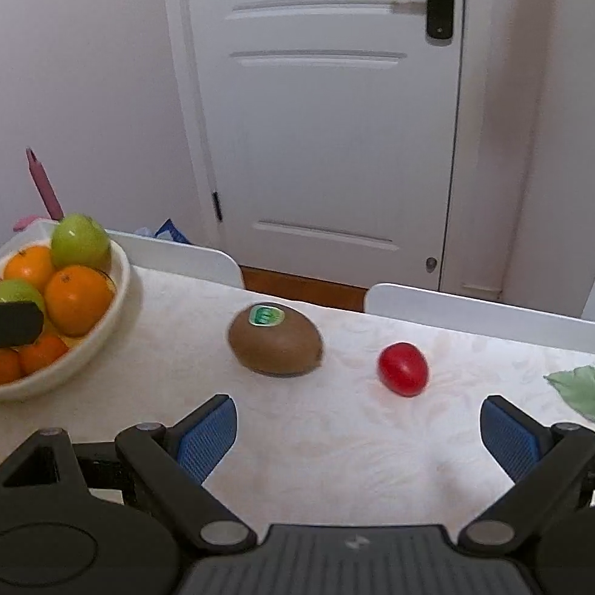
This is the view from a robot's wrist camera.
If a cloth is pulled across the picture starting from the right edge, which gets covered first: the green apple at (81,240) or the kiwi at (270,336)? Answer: The kiwi
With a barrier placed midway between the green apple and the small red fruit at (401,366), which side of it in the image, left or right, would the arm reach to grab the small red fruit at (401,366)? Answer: Right
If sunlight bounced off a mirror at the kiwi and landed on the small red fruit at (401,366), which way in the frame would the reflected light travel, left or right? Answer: Right
